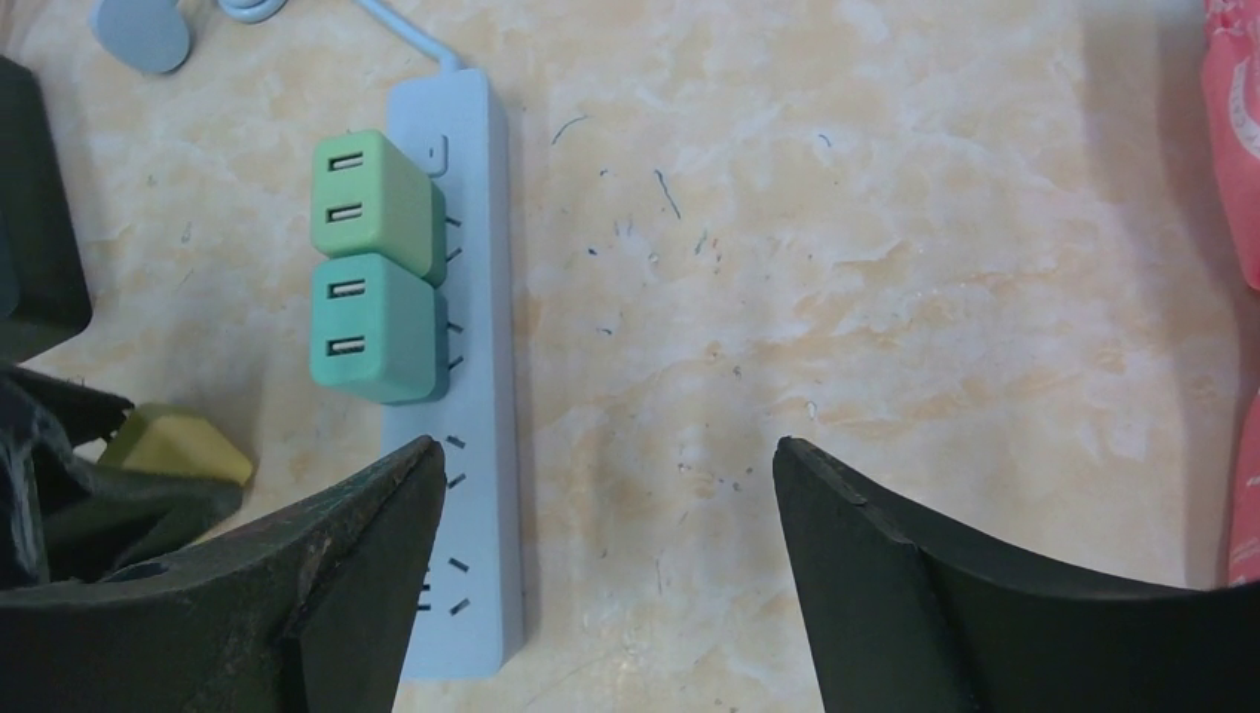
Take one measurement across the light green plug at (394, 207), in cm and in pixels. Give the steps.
True span: about 4.8 cm
Edges: (312, 207), (445, 207)
Apparent span = 445 - 312 = 133 px
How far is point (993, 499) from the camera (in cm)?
22.0
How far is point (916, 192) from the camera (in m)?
0.246
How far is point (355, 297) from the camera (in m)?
0.192
